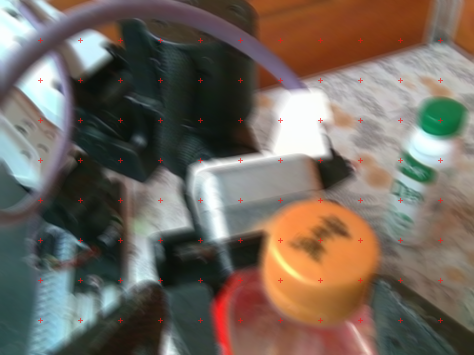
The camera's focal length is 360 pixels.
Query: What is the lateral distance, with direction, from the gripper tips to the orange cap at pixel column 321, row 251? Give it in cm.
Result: Right 1.4 cm.
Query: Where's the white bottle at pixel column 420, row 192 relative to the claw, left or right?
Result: Right.
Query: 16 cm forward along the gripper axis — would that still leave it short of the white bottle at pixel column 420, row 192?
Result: Yep.
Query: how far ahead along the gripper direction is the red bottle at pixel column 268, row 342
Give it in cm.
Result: 0.9 cm.
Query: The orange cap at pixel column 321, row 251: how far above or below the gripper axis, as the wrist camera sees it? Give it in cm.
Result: Up 1.3 cm.
